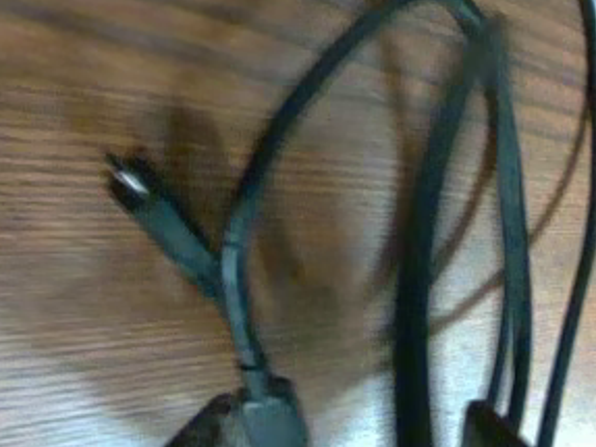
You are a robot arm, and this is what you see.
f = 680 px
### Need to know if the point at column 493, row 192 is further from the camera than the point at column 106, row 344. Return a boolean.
True

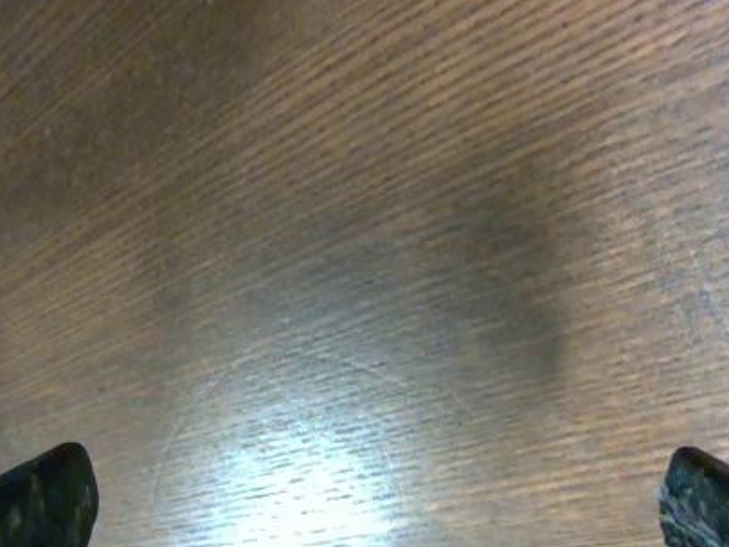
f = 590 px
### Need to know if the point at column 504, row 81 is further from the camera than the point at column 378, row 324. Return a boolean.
False

